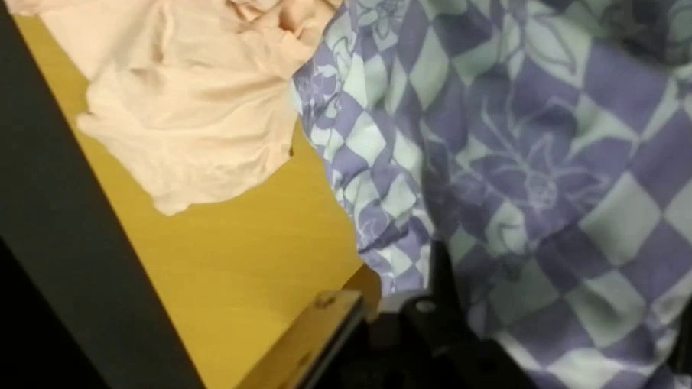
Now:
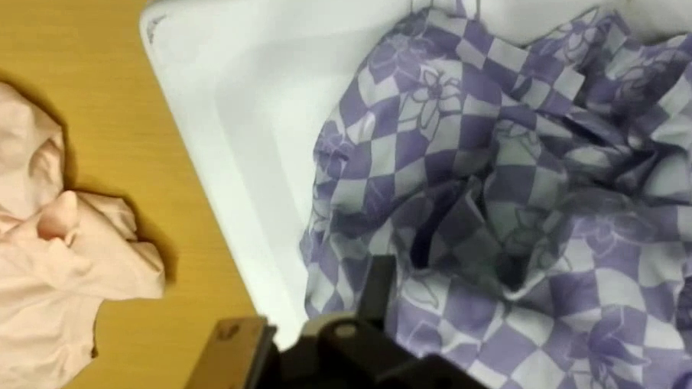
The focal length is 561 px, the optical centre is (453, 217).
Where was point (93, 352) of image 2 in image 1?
[290, 151]
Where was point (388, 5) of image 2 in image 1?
out of view
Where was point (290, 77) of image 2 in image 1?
out of view
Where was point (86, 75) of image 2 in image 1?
out of view
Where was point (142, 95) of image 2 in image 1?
out of view
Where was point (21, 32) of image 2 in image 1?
out of view
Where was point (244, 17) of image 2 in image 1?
out of view
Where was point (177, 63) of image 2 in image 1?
out of view
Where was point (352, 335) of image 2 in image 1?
on the gripper
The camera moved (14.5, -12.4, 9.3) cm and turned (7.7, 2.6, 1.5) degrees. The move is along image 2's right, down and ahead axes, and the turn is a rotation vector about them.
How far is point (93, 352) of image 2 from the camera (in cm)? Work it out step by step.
Match in image 1: (290, 151)
Lens distortion: small
Without the rotation = (290, 151) rotated by (-7.7, -2.6, -1.5) degrees = (262, 231)
Disparity in x = 262 - 93 = 169 px
Pixels from centre = 262 - 453 = -191 px
Depth = (focal length · move right - pixels from centre · move ahead) / disparity = (561 · 14.5 - (-191) · 9.3) / 169 = (8134.5 - (-1776.3)) / 169 = 9910.8 / 169 = 58.6 cm
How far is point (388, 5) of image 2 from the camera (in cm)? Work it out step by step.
Match in image 1: out of view, so can't triangulate
Estimated depth ≈ 21.9 cm
